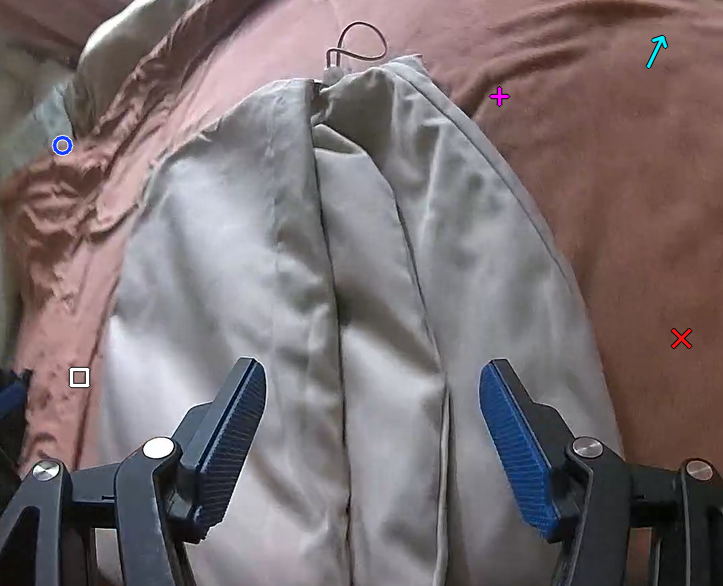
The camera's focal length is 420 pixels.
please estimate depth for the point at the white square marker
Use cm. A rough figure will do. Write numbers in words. Fifty-two centimetres
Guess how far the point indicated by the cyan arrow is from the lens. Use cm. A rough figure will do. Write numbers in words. Sixteen centimetres
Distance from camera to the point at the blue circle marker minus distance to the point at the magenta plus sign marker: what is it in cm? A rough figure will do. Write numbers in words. Seventy-four centimetres
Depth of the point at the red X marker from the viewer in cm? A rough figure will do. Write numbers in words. Twelve centimetres
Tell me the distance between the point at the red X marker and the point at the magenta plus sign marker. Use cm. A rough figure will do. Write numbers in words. Seventeen centimetres
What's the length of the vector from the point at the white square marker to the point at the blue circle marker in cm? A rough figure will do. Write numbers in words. Eighty-four centimetres
